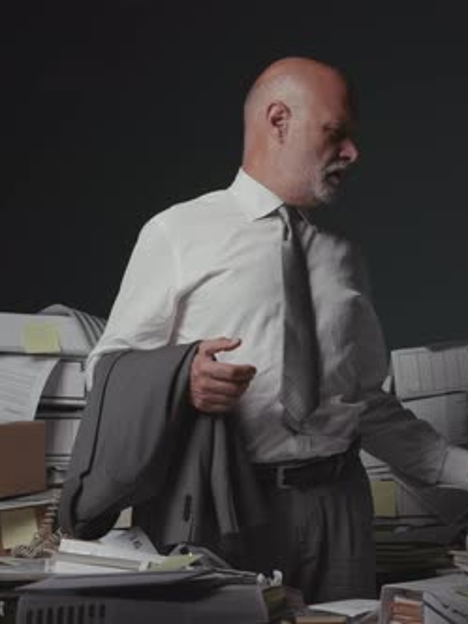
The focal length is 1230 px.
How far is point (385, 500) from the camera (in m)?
3.12
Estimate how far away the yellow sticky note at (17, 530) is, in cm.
282.4
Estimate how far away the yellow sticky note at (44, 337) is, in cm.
294.3
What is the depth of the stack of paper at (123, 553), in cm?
165.6
